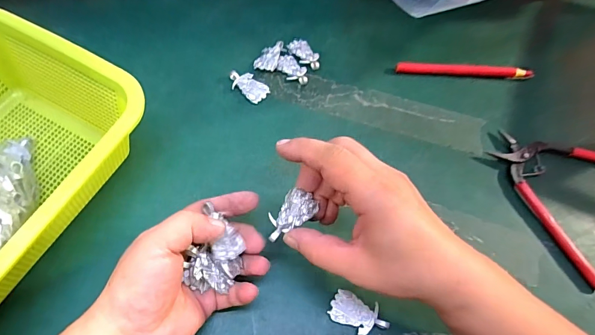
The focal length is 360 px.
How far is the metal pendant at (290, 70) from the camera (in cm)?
37.9
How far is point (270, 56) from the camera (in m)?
0.381
